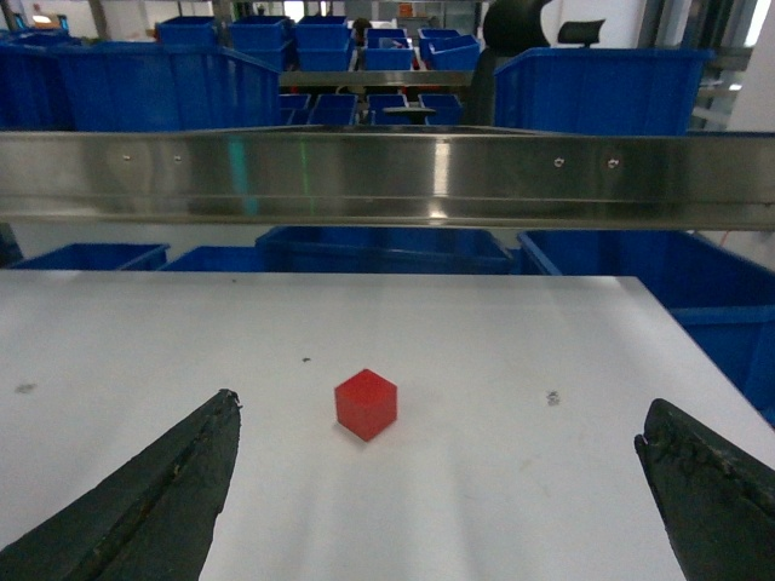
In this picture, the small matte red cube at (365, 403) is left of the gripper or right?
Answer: left
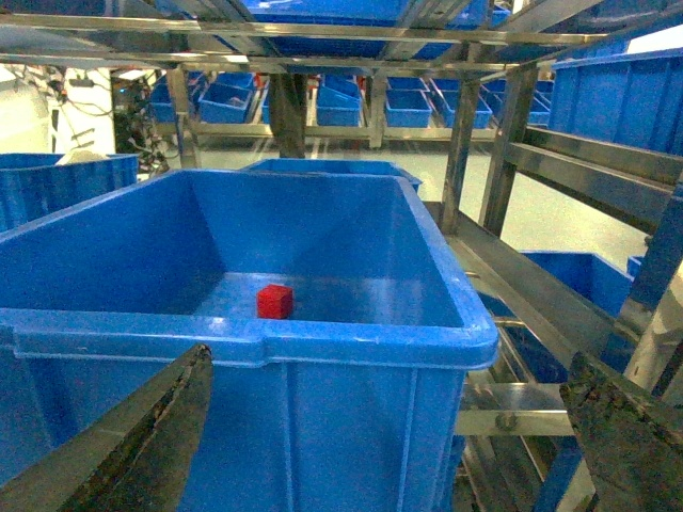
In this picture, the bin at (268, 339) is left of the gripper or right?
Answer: left
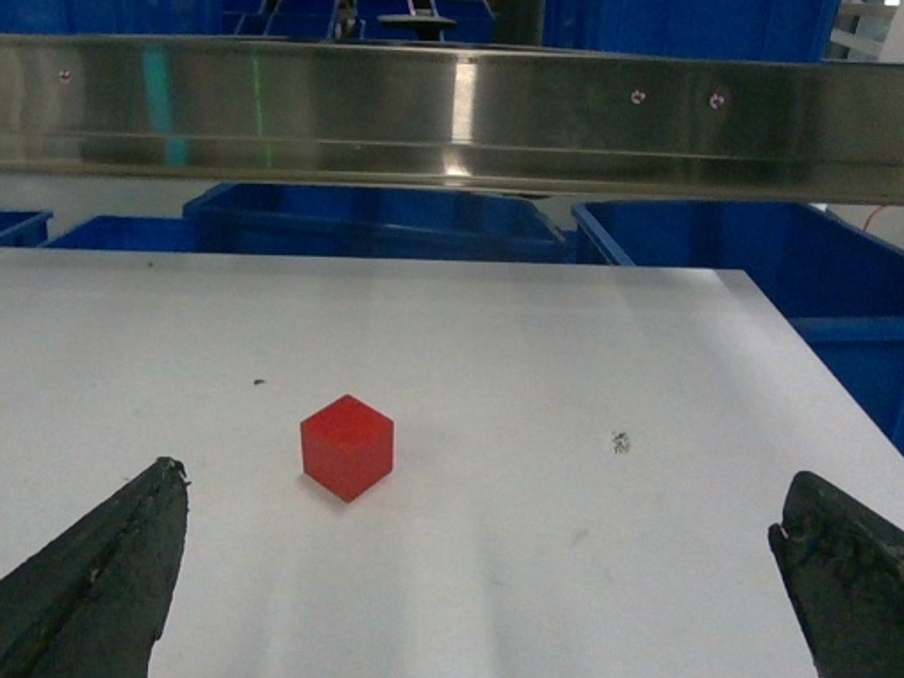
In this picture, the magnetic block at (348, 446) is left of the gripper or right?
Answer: left
